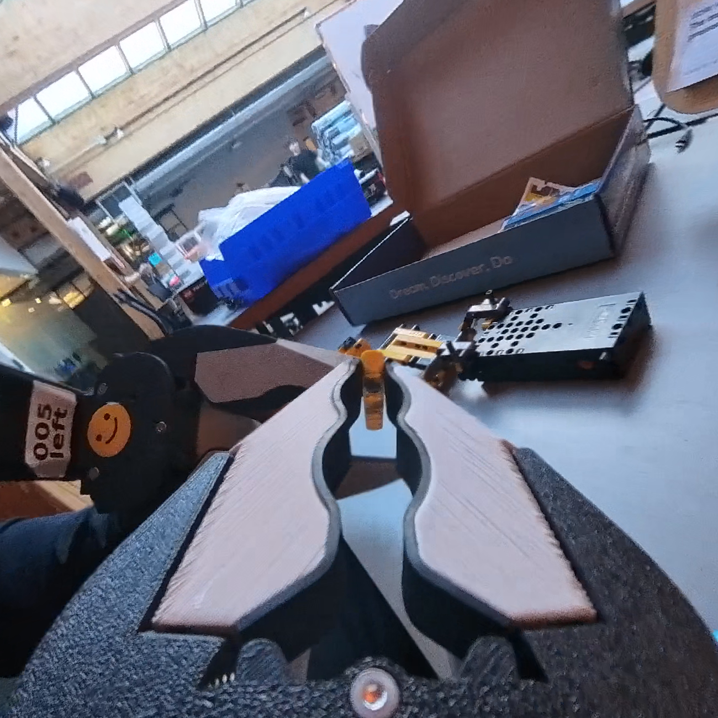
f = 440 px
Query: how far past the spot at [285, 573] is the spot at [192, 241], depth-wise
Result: 451 cm
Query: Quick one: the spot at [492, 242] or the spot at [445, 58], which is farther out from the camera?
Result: The spot at [445, 58]
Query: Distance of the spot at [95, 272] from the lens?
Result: 464 cm
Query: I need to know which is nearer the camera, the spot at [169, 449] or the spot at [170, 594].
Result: The spot at [170, 594]
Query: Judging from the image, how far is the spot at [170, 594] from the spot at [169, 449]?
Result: 15 cm
